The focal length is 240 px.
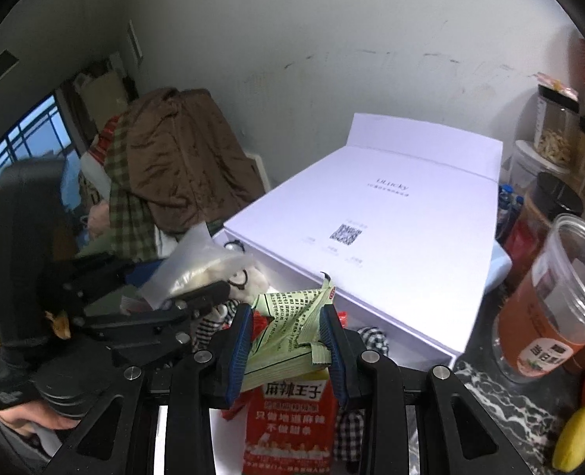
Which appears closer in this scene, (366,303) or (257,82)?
(366,303)

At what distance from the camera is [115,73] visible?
1.639 metres

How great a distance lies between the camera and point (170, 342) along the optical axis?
3.74 inches

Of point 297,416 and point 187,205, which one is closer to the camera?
point 297,416

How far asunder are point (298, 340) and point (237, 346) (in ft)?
0.096

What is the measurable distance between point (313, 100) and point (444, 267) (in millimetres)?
426

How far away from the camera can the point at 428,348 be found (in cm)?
11.1

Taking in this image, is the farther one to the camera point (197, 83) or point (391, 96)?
point (197, 83)

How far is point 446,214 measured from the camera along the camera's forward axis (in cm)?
17.8

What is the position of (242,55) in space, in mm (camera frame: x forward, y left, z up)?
(489, 127, 477)

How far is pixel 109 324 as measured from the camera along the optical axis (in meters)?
0.088

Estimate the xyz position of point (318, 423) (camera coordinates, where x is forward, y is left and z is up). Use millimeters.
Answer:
(108, -16, -106)

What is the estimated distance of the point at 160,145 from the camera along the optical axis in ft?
1.805

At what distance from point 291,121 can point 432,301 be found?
0.518 meters

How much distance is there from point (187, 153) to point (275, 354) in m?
0.655

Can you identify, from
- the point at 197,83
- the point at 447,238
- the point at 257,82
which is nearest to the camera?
the point at 447,238

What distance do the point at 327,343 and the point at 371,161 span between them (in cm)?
24.1

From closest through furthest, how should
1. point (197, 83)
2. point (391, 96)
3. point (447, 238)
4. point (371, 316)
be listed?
point (371, 316), point (447, 238), point (391, 96), point (197, 83)

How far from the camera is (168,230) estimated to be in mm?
611

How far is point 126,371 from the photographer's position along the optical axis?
6.0 cm

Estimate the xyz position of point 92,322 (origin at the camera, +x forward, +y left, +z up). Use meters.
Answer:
(0.083, 0.099, -0.041)

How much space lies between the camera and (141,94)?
170.0cm

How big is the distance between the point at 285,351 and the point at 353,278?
0.074m
